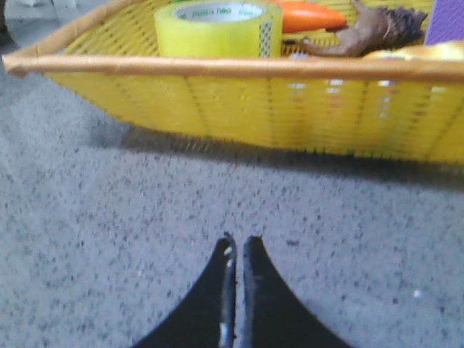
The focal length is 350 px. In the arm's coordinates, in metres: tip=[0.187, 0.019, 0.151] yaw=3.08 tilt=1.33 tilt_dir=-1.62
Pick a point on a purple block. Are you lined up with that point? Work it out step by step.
Purple block: pixel (446, 19)
Spot straight below the gripper: (245, 333)
Error right in the picture: about 0.184 m
Error up in the picture: about 0.234 m
Picture right, in the arm's axes = (cos(yaw), sin(yaw)) = (cos(3.08), sin(3.08)) = (-0.998, 0.062)
Picture up, in the arm's axes = (-sin(yaw), cos(yaw)) = (-0.062, -0.998)
Move = error right * picture right + error up * picture up = 0.184 * (-0.998, 0.062) + 0.234 * (-0.062, -0.998) = (-0.198, -0.222) m
Goal = tip + move = (0.187, 0.019) + (-0.198, -0.222) = (-0.011, -0.203) m
Length of the move = sqrt((-0.198)^2 + (-0.222)^2) = 0.297 m
Lined up (within 0.02 m)? 0.297 >= 0.02, so no
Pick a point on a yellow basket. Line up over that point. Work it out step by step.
Yellow basket: pixel (387, 109)
Spot straight below the gripper: (245, 333)
Error right in the picture: about 0.076 m
Error up in the picture: about 0.078 m
Picture right, in the arm's axes = (cos(yaw), sin(yaw)) = (cos(3.08), sin(3.08)) = (-0.998, 0.062)
Picture up, in the arm's axes = (-sin(yaw), cos(yaw)) = (-0.062, -0.998)
Move = error right * picture right + error up * picture up = 0.076 * (-0.998, 0.062) + 0.078 * (-0.062, -0.998) = (-0.081, -0.073) m
Goal = tip + move = (0.187, 0.019) + (-0.081, -0.073) = (0.106, -0.054) m
Length of the move = sqrt((-0.081)^2 + (-0.073)^2) = 0.109 m
Already lined up (within 0.02 m)? 0.109 >= 0.02, so no
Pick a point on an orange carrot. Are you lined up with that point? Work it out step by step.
Orange carrot: pixel (303, 16)
Spot straight below the gripper: (245, 333)
Error right in the picture: about 0.071 m
Error up in the picture: about 0.275 m
Picture right, in the arm's axes = (cos(yaw), sin(yaw)) = (cos(3.08), sin(3.08)) = (-0.998, 0.062)
Picture up, in the arm's axes = (-sin(yaw), cos(yaw)) = (-0.062, -0.998)
Move = error right * picture right + error up * picture up = 0.071 * (-0.998, 0.062) + 0.275 * (-0.062, -0.998) = (-0.088, -0.270) m
Goal = tip + move = (0.187, 0.019) + (-0.088, -0.270) = (0.099, -0.251) m
Length of the move = sqrt((-0.088)^2 + (-0.270)^2) = 0.284 m
Lined up (within 0.02 m)? 0.284 >= 0.02, so no
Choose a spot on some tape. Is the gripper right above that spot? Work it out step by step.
Tape: pixel (212, 29)
Spot straight below the gripper: (245, 333)
Error right in the picture: about -0.011 m
Error up in the picture: about 0.206 m
Picture right, in the arm's axes = (cos(yaw), sin(yaw)) = (cos(3.08), sin(3.08)) = (-0.998, 0.062)
Picture up, in the arm's axes = (-sin(yaw), cos(yaw)) = (-0.062, -0.998)
Move = error right * picture right + error up * picture up = -0.011 * (-0.998, 0.062) + 0.206 * (-0.062, -0.998) = (-0.002, -0.206) m
Goal = tip + move = (0.187, 0.019) + (-0.002, -0.206) = (0.185, -0.187) m
Length of the move = sqrt((-0.002)^2 + (-0.206)^2) = 0.206 m
Lined up (within 0.02 m)? 0.206 >= 0.02, so no
